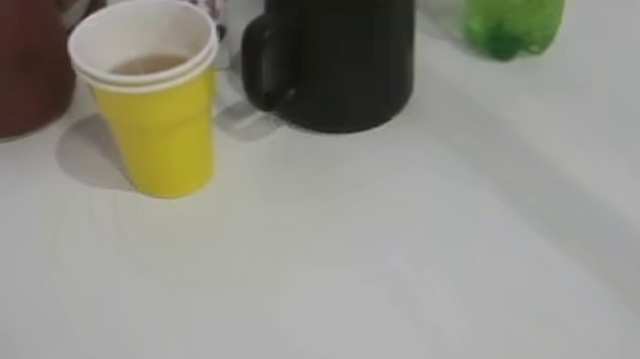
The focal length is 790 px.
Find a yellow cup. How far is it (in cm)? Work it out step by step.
Position in the image: (159, 118)
Endpoints: (123, 3), (210, 178)
Size in pixels = √((210 − 123)² + (178 − 3)²) = 195 px
Physical size ≈ 9.8 cm
Depth = focal length × physical size ÷ size in pixels = 790 × 9.8 ÷ 195 = 39.7 cm
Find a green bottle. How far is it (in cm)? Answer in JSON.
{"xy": [514, 0], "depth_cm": 47.8}
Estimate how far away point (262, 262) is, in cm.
39.4
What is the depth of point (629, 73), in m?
0.489
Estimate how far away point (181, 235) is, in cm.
41.0
